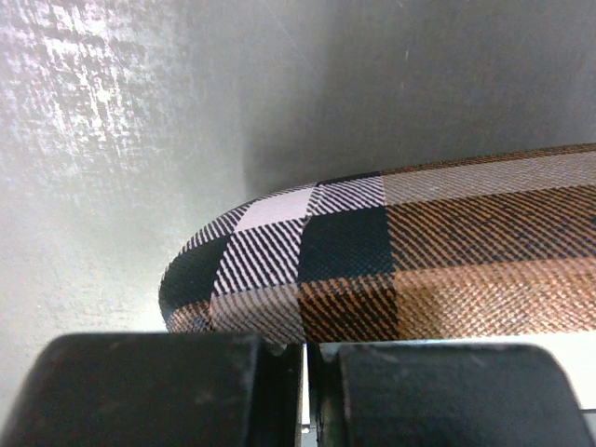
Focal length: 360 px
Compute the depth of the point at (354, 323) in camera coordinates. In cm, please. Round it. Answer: ~6 cm.
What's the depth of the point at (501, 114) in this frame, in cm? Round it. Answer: ~12 cm.
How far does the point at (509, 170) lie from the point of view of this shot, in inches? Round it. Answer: ~3 in.
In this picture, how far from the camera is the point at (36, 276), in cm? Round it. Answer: ~15 cm.
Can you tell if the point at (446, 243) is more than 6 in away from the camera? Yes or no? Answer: No.
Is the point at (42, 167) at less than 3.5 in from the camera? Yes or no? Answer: No.
